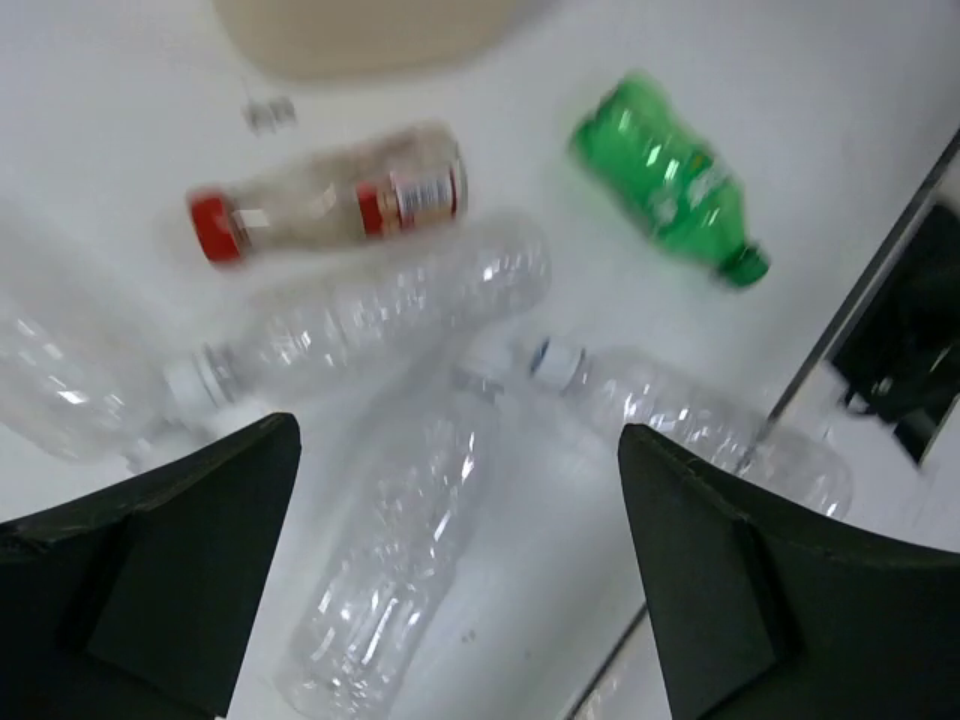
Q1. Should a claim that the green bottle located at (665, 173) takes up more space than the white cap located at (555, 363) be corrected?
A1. No

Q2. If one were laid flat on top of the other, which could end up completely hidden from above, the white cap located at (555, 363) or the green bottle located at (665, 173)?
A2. The white cap

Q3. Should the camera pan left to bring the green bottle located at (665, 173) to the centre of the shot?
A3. No

